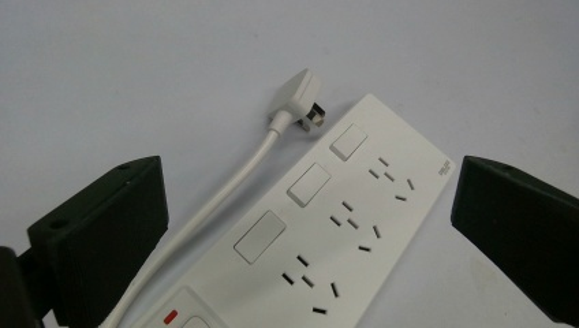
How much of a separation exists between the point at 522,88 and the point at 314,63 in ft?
0.724

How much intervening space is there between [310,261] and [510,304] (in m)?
0.153

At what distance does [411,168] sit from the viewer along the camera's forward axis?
0.201 metres

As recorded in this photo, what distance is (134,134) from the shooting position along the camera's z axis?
198mm

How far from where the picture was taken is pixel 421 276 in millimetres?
199

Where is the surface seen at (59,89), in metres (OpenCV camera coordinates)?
(-0.157, -0.051, 0.200)

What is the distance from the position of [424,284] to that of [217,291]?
13.6 centimetres

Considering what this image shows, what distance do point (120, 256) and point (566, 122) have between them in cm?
39.3

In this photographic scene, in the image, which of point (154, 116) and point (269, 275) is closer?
point (269, 275)

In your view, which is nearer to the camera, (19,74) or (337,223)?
(337,223)

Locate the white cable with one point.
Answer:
[206, 211]

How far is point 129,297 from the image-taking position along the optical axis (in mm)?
155

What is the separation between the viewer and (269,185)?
8.00 inches

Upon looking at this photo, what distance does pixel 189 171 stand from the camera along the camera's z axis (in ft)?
0.643

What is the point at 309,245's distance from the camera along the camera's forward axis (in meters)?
0.168

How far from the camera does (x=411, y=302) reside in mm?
191

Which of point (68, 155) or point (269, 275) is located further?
point (68, 155)

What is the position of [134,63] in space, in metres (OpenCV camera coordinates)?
(-0.116, -0.075, 0.219)
